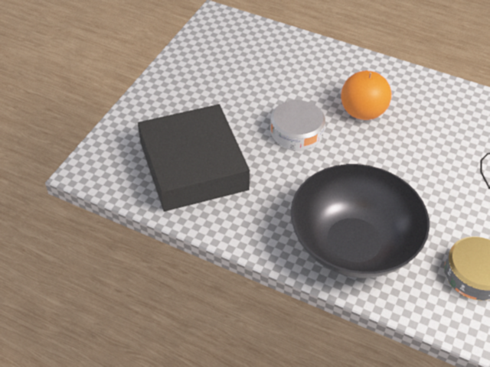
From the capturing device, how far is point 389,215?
3.344 ft

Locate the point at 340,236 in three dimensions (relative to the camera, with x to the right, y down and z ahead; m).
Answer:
(0.134, 0.075, 1.007)

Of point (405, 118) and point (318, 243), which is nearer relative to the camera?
point (318, 243)

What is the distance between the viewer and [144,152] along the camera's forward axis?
43.23 inches

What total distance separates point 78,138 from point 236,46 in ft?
3.18

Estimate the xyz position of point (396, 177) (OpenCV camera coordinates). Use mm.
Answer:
(212, -9, 1006)

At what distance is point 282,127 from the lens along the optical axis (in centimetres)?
110.1

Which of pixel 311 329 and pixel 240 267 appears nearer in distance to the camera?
pixel 240 267

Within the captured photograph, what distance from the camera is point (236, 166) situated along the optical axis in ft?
3.39

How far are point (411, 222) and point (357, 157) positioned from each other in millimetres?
161

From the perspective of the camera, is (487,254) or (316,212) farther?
(316,212)

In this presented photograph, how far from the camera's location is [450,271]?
0.95 m

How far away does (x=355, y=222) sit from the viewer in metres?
1.02

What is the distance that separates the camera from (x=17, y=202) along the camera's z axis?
1.96 meters

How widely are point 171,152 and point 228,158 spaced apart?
0.274 ft

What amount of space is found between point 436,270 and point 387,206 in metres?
0.11

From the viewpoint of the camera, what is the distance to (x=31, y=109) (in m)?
2.19
